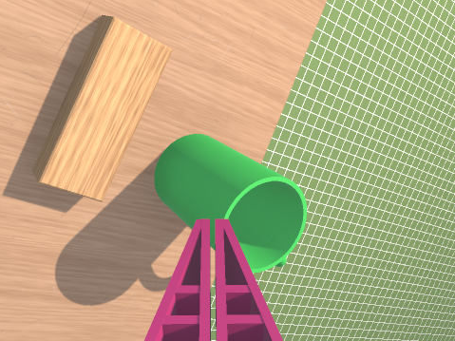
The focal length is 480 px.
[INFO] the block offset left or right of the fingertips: Left by 72 mm
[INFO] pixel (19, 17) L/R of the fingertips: Left
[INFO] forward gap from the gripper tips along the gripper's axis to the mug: 173 mm
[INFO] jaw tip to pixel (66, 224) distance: 280 mm
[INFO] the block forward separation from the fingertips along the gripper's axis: 207 mm
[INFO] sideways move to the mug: Right by 4 mm
